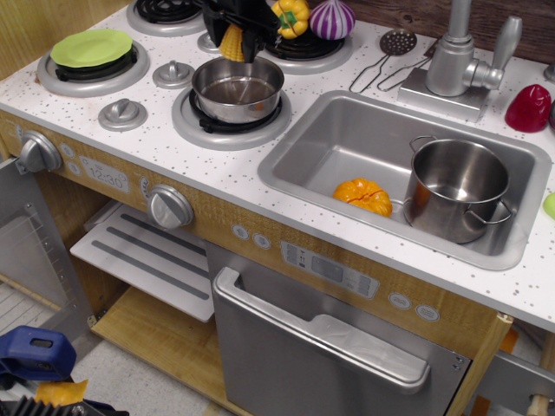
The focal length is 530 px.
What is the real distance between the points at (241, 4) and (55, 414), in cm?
37.5
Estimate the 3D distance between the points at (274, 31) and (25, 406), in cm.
37.8
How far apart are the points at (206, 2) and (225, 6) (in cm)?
3.2
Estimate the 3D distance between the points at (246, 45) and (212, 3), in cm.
5.2
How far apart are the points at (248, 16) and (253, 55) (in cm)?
4.7
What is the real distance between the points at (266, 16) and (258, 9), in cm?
1.1
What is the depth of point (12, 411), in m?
0.27
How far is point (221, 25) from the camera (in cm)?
55.2
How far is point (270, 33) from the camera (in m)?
0.51
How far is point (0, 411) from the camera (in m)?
0.27
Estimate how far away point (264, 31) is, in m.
0.52
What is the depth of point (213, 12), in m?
0.52
